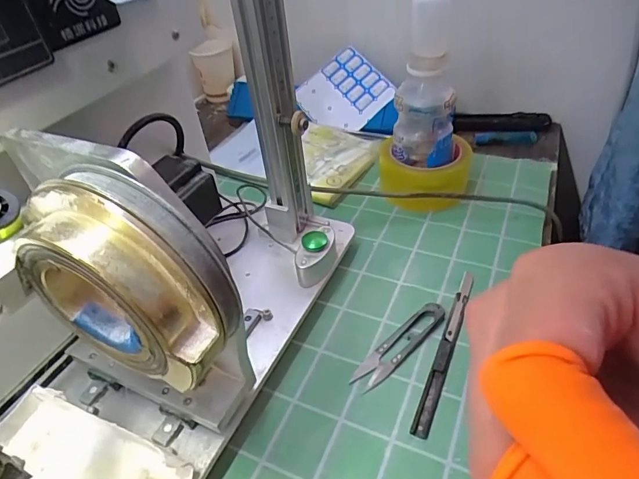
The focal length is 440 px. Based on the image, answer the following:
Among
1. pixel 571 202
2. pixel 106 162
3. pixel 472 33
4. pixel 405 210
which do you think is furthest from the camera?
pixel 571 202

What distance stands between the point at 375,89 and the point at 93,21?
1.334 feet

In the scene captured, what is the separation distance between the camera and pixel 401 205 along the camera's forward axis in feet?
1.589

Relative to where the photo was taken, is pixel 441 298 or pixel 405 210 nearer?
pixel 441 298

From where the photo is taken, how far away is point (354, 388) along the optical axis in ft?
1.091

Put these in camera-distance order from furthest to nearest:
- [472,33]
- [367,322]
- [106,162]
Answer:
[472,33]
[367,322]
[106,162]

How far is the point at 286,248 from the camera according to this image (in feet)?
1.381

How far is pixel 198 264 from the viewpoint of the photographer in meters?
0.199

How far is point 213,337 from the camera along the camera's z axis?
212 millimetres

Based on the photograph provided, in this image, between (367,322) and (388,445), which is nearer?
(388,445)

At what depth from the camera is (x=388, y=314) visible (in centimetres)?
38.3

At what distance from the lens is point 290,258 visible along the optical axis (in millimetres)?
411

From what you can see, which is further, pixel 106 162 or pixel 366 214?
pixel 366 214

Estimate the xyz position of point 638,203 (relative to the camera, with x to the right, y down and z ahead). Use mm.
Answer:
(358, -41, 488)

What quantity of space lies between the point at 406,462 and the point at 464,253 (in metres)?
0.211

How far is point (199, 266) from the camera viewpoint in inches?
7.84

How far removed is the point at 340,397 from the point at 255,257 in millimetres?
162

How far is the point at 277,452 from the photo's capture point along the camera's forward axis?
0.992 feet

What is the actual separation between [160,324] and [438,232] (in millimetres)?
328

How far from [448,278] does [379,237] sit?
8.6cm

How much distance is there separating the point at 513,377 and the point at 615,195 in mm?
520

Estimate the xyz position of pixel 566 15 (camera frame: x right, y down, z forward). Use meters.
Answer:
(0.326, -0.297, 0.575)

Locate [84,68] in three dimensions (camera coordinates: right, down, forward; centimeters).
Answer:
(-15.8, -11.5, 29.3)
